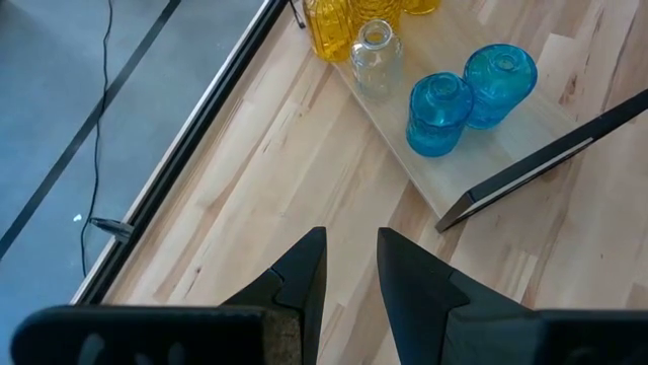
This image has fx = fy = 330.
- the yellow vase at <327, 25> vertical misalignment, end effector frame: up: 0.103 m
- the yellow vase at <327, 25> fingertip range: 0.373 m
